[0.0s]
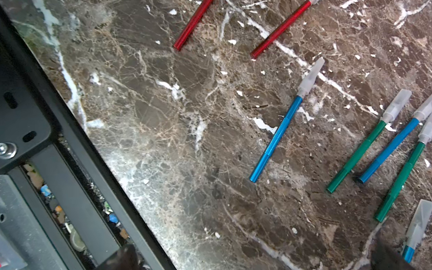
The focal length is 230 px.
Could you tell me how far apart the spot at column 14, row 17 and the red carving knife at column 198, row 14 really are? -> around 174 mm
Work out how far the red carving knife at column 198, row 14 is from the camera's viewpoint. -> around 247 mm
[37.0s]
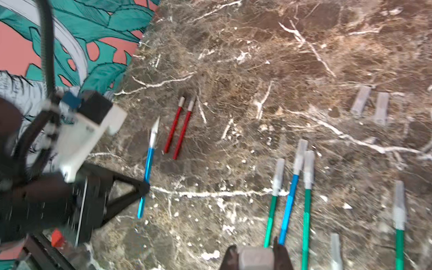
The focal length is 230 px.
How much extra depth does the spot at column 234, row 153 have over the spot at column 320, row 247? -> around 120 mm
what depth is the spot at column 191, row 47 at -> around 567 mm
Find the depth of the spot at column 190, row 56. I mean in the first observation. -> around 244 mm
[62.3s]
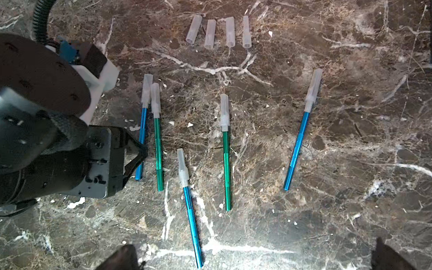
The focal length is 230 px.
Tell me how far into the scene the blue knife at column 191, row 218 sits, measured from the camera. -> around 313 mm
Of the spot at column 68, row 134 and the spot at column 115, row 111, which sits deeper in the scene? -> the spot at column 115, row 111
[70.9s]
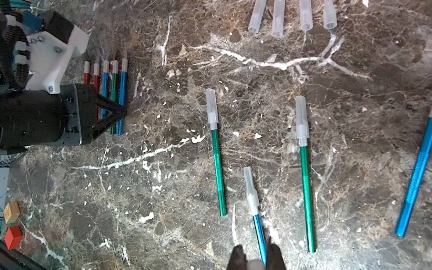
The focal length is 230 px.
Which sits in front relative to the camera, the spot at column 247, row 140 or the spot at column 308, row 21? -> the spot at column 308, row 21
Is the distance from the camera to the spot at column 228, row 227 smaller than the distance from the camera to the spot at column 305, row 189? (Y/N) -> N
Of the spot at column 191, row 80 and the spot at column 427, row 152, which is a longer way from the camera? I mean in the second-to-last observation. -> the spot at column 191, row 80
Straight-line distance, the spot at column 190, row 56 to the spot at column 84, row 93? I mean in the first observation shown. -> around 103 mm
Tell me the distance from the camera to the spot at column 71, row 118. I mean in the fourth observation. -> around 295 mm
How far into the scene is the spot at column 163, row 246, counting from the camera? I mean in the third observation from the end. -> around 408 mm
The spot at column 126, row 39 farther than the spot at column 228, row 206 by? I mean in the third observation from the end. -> around 390 mm
